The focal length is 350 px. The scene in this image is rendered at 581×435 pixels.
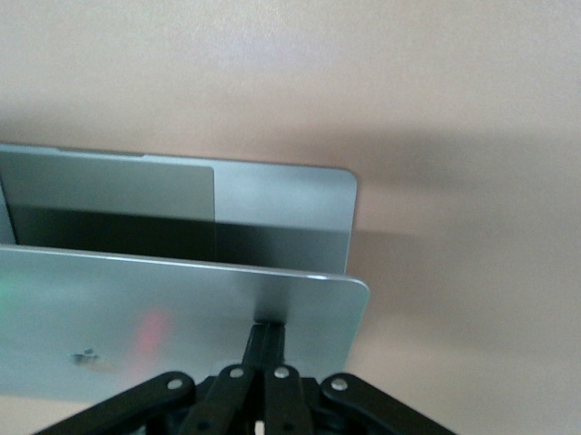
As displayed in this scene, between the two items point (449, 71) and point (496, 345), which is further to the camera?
point (496, 345)

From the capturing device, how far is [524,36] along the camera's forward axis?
0.583 feet

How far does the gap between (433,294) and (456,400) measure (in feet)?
0.331

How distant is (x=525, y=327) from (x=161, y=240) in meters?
0.254

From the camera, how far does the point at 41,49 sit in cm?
19.4

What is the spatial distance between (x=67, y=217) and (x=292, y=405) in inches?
7.83

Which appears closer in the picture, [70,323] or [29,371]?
[70,323]

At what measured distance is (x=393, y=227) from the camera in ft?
0.721

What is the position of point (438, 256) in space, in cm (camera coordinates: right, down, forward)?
(9.4, 2.4, 22.5)

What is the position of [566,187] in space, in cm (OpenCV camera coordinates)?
(16.1, -1.9, 20.4)

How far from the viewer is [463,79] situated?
18.7 centimetres

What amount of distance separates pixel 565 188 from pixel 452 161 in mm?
70

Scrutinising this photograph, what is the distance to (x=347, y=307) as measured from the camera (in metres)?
0.150

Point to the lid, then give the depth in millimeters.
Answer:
(162, 317), 161 millimeters

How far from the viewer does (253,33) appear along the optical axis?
185mm

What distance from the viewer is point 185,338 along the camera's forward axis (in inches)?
6.65

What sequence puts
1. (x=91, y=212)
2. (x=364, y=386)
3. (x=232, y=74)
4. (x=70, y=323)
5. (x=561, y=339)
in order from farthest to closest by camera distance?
1. (x=561, y=339)
2. (x=91, y=212)
3. (x=232, y=74)
4. (x=70, y=323)
5. (x=364, y=386)

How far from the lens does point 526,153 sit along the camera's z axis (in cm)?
19.9
